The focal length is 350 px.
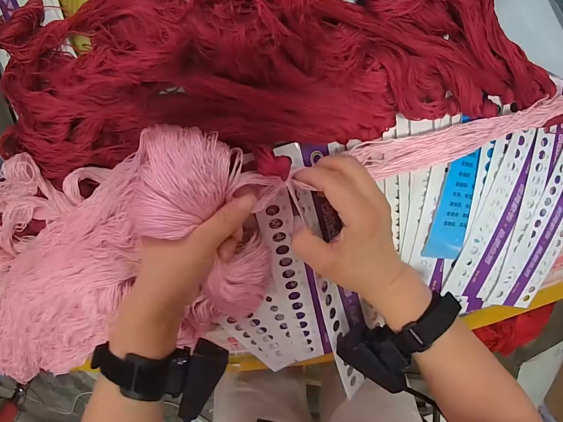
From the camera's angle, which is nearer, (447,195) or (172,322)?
(172,322)

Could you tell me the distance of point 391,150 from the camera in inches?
10.39

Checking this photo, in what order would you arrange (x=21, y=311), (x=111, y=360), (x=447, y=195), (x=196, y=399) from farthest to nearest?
(x=21, y=311), (x=447, y=195), (x=196, y=399), (x=111, y=360)

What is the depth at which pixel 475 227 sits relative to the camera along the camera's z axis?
1.006 feet

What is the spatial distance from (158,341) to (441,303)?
221 millimetres

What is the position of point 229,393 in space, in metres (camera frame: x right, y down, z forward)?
(-0.082, 0.286, 0.493)

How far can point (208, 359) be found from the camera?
0.256 m

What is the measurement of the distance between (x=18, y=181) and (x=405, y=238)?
13.81 inches

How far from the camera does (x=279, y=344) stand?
0.374 meters

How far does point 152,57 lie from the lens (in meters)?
0.208

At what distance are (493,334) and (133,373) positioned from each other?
0.631m

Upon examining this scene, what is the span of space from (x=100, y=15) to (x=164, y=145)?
118 millimetres

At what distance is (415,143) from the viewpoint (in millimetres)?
262

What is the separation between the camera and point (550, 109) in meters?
0.235

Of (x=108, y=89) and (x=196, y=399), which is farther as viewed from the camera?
(x=196, y=399)

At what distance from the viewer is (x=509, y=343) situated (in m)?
0.562

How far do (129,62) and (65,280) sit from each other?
222mm

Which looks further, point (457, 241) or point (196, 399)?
point (457, 241)

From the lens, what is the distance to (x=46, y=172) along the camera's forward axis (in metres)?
0.262

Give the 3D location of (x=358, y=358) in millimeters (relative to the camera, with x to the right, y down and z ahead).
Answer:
(63, 121, 266)

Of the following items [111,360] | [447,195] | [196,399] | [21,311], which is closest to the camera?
[111,360]

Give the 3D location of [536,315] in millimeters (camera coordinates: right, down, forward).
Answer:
(519, 214, 555)

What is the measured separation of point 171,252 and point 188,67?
0.451 ft
